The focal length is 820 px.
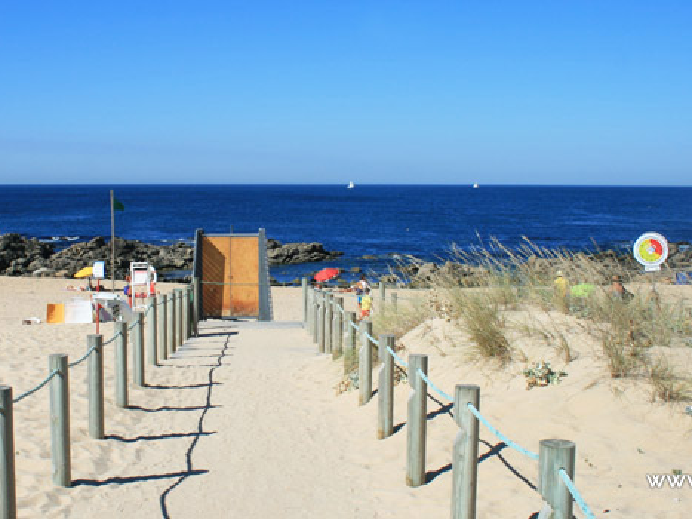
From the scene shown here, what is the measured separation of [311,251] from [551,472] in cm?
4017

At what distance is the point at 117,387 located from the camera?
797 cm

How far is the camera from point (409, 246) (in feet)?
170

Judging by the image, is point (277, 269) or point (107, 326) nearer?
point (107, 326)

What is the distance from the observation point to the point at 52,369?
5.58 metres

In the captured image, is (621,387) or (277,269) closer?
(621,387)

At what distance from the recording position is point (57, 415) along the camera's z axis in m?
5.54

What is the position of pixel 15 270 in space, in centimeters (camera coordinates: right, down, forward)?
(-1458, 49, 3516)

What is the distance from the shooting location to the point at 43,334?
14487mm

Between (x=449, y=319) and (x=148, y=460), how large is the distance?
11.3 feet

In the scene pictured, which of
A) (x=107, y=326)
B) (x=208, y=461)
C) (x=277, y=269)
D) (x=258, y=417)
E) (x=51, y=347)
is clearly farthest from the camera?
(x=277, y=269)

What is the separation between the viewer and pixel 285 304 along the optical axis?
23.0m

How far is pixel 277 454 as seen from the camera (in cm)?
665

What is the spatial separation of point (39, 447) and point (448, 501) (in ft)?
10.8

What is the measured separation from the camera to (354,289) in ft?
73.0

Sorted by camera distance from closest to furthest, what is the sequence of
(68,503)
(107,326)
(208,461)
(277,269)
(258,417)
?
(68,503), (208,461), (258,417), (107,326), (277,269)

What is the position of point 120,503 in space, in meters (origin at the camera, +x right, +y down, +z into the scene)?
(-1.51, 1.64, 5.42)

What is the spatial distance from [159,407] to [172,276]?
97.9 feet

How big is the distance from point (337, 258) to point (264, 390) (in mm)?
34765

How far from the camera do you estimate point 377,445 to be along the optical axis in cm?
652

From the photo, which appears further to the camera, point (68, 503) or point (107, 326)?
point (107, 326)

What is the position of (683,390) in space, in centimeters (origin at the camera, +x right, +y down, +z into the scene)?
(233, 91, 601)

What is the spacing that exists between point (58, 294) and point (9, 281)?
233 inches
